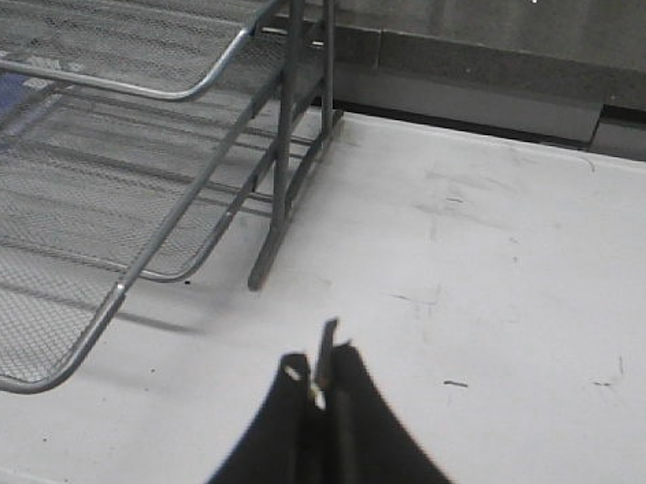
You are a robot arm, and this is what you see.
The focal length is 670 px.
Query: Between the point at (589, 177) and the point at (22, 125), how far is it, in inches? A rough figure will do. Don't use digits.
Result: twenty-one inches
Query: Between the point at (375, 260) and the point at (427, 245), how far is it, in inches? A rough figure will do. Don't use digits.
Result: two inches
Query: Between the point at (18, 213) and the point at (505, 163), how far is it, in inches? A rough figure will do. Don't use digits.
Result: seventeen inches
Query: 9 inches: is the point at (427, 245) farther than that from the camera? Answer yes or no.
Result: yes
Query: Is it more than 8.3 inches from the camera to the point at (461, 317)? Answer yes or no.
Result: yes
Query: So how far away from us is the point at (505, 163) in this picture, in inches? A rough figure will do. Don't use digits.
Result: twenty-six inches
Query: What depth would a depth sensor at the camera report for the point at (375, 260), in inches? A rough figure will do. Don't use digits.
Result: twenty-one inches
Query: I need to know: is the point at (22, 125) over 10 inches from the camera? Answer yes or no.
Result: yes
